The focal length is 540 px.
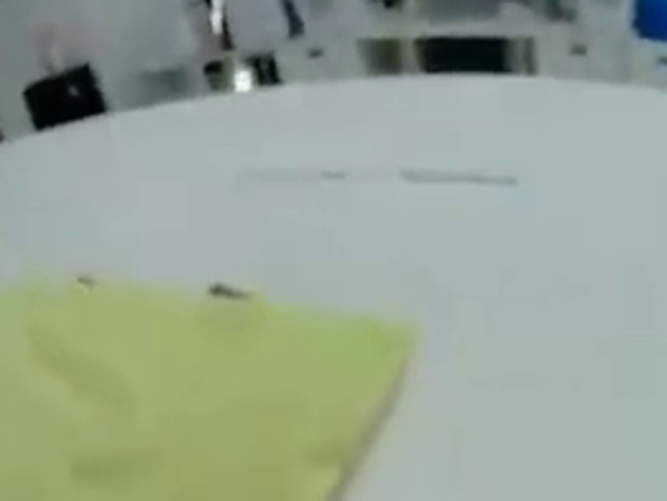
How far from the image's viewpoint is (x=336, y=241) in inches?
16.12

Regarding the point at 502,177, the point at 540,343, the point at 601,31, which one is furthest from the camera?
the point at 601,31

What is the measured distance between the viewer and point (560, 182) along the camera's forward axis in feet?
1.554

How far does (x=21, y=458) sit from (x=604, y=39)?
2.450 meters

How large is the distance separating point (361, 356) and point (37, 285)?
286mm

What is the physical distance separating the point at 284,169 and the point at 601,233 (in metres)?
0.340

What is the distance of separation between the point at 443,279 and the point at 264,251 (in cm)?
14.1

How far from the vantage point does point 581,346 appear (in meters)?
0.268

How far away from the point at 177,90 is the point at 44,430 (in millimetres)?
2983

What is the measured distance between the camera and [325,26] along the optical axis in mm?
2443

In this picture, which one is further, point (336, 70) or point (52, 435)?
point (336, 70)

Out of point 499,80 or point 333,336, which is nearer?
point 333,336

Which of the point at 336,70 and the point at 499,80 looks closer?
the point at 499,80

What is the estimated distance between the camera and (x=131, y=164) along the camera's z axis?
74.4cm

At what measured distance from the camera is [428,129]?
0.665 m

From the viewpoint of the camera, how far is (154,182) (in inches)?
24.90

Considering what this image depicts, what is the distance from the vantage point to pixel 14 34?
2572 mm

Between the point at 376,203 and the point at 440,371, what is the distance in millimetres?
234

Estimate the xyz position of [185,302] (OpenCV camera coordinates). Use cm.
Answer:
(-9.6, 3.4, 33.8)

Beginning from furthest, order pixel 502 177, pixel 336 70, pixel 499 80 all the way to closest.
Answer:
pixel 336 70, pixel 499 80, pixel 502 177

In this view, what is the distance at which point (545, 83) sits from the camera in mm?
891

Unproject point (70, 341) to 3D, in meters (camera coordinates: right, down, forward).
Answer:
(-0.168, 0.056, 0.311)

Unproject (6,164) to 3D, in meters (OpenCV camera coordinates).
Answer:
(-0.700, -0.216, 1.016)
